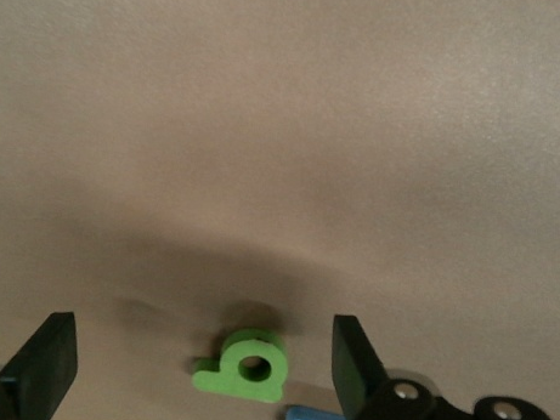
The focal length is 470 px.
up or down in the picture so the gripper points at the green letter seen at (x=244, y=367) down
How much left-right adjustment before the fingers are lined up with the green letter seen at (x=244, y=367)? Report lengths in cm. Digits only. Count right as positive. 1.4
